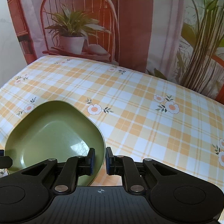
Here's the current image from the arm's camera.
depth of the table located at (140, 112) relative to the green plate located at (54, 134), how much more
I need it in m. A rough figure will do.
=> The table located at (140, 112) is farther by 0.11 m.
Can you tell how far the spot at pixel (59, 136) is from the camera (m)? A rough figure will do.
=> Its depth is about 0.16 m.
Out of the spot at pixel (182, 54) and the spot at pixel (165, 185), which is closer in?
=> The spot at pixel (165, 185) is in front.
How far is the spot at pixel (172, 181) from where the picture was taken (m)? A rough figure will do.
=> Close to 0.06 m.
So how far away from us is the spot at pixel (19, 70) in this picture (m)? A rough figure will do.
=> Estimated at 0.87 m.
